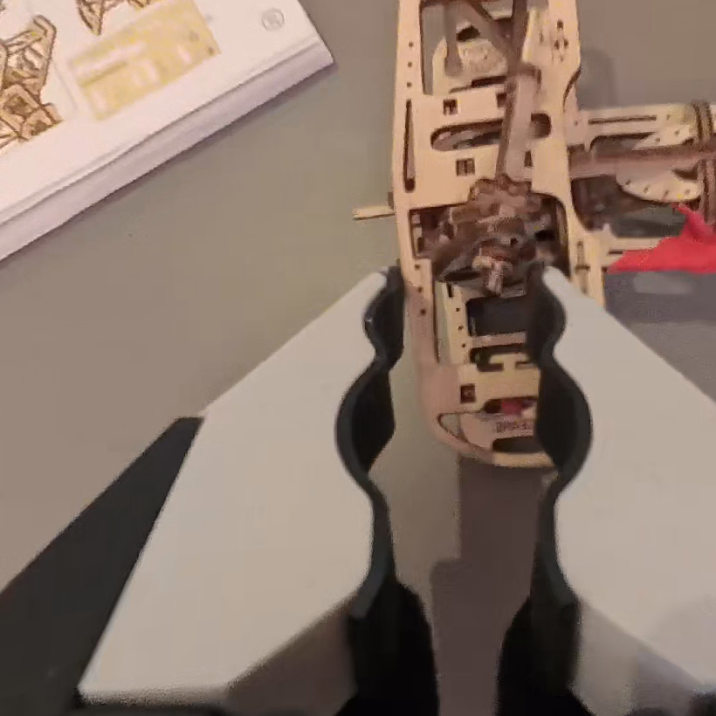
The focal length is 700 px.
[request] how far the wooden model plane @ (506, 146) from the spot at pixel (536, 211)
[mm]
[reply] 15 mm
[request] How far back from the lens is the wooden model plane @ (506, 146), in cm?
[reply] 14.5 cm
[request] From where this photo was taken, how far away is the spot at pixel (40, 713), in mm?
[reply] 67 mm
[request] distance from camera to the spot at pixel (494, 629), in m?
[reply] 0.177 m
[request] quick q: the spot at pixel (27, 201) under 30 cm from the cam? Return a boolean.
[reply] true
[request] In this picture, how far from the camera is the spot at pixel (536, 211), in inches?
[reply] 5.7 in
